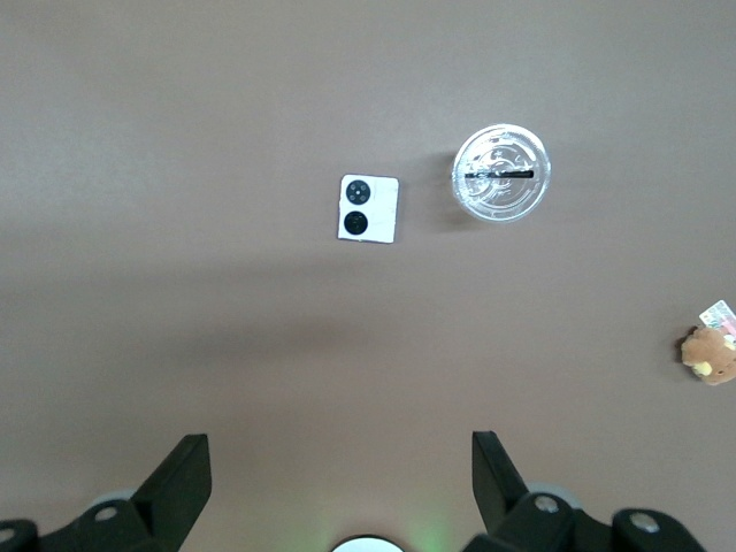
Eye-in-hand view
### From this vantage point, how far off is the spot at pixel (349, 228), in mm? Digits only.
599

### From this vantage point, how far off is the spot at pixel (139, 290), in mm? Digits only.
630

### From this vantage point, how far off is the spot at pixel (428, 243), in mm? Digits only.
604

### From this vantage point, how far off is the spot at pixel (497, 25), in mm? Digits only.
545

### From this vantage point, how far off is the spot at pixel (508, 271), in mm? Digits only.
608

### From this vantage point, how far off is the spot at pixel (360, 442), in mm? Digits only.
668

